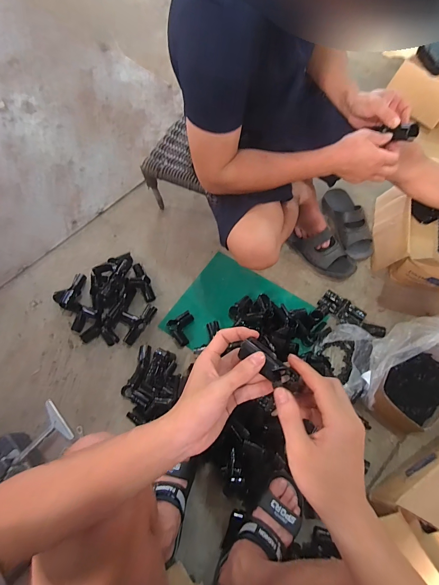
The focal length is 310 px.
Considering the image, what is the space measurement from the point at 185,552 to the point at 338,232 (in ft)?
3.176

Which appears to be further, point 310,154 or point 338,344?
point 338,344

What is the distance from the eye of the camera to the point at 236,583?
0.567 metres

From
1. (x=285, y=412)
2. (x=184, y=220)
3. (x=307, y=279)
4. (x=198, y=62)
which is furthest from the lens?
(x=184, y=220)

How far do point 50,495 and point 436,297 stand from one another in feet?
3.437

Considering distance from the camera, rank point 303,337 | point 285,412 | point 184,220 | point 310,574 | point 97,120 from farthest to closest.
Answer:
point 97,120
point 184,220
point 303,337
point 310,574
point 285,412

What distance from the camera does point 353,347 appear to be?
0.849 m

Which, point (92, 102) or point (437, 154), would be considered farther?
point (92, 102)

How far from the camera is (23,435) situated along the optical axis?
773 millimetres

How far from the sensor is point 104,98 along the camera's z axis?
133.6 centimetres

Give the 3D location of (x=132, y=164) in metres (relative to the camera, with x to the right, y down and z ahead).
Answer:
(-0.331, -0.488, 1.176)

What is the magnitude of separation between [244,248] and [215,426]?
0.399 m

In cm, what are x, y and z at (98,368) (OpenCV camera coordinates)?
(-33.9, 21.5, 86.8)

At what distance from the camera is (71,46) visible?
1502 mm

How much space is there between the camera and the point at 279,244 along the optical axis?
26.95 inches

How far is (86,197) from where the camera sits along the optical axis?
111.9 cm

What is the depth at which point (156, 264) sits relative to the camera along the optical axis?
0.998 metres

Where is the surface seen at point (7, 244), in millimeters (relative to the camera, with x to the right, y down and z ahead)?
(-710, -162, 1036)

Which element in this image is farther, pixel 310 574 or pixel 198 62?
pixel 198 62

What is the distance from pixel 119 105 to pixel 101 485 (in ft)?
4.732

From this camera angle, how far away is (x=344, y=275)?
0.965 meters

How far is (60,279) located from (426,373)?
1082 mm

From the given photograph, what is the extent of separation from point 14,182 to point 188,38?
984mm
